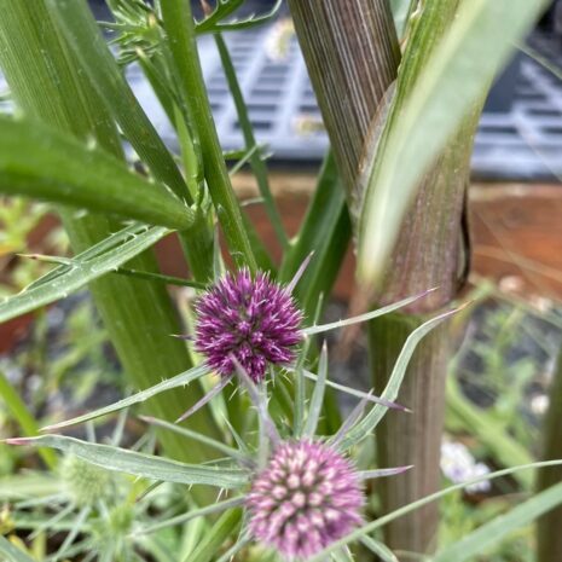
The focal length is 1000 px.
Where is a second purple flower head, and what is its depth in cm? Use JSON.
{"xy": [247, 324], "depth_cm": 11.6}
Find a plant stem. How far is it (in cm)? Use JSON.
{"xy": [250, 142], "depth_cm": 14.7}
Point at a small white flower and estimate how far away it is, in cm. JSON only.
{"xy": [462, 467], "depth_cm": 25.2}
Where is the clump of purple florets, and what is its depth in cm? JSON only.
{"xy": [305, 499], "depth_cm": 10.8}
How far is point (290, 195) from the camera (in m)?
0.34
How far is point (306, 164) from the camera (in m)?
0.34
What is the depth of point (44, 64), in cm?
11.7
